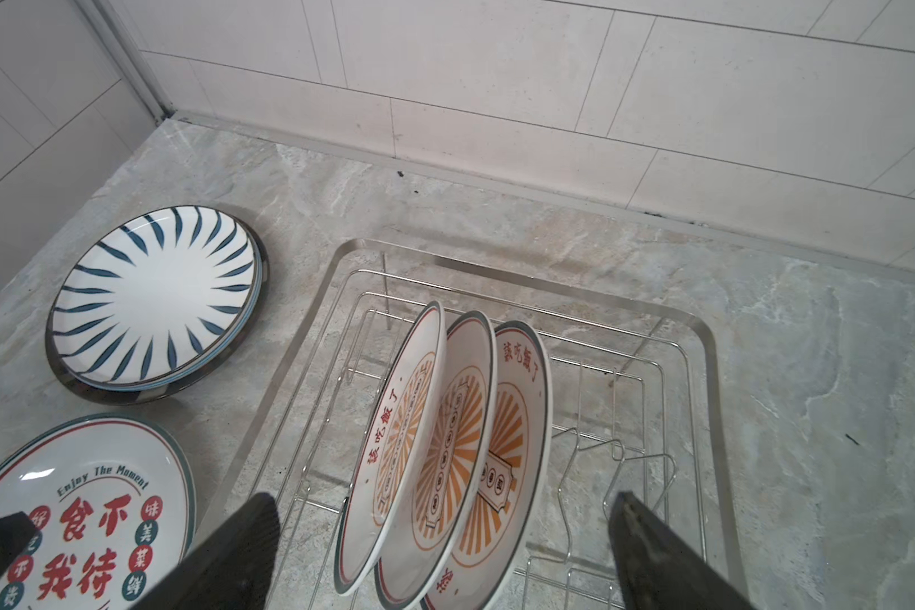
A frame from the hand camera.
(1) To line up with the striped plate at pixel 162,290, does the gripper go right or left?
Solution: Left.
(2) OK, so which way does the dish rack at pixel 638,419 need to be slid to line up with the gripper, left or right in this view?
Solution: Left.
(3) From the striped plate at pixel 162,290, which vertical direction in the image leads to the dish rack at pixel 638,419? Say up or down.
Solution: Down.
